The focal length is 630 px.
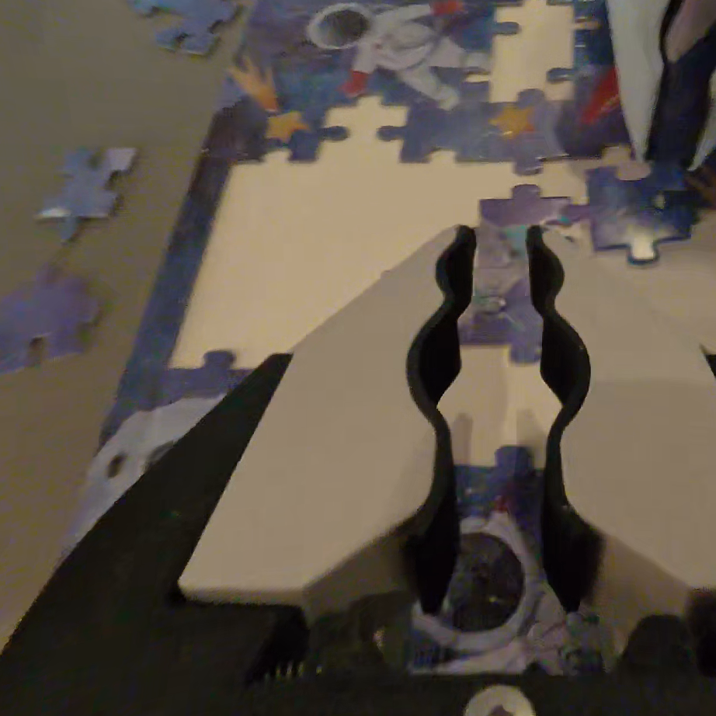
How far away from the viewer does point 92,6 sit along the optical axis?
304 mm

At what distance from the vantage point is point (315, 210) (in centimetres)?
22.6

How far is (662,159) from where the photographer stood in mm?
193

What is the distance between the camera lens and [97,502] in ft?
0.68

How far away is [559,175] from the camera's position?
20.3cm

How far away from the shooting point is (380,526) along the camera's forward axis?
0.240 feet

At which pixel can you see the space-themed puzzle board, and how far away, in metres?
[329,240], 0.219 metres

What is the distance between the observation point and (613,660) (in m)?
0.15

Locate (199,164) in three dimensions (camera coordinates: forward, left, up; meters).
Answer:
(0.248, 0.055, 0.074)

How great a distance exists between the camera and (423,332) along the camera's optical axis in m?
0.10
